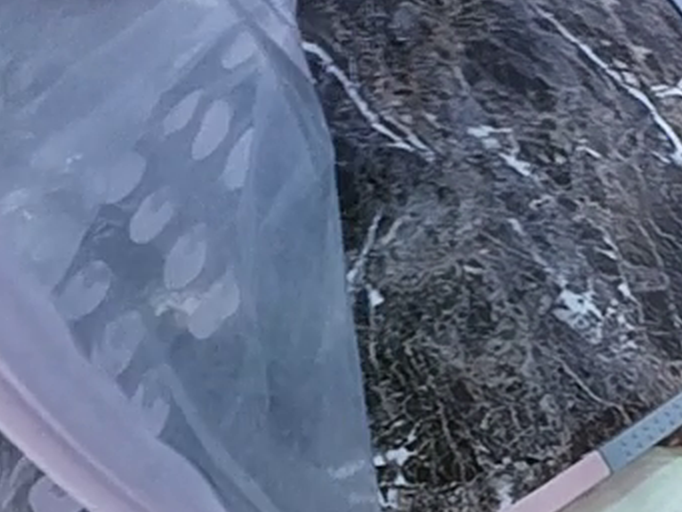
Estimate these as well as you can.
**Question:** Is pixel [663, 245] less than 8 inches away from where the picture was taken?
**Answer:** No.

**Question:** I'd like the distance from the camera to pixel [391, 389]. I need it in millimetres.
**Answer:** Approx. 320 millimetres.

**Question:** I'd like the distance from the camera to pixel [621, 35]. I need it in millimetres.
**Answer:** Approx. 461 millimetres.

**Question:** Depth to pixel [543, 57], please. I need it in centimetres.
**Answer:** Approx. 43.4 centimetres.

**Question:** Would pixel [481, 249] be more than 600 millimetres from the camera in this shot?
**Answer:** No.

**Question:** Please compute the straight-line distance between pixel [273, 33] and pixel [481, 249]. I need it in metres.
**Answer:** Approx. 0.178 metres.

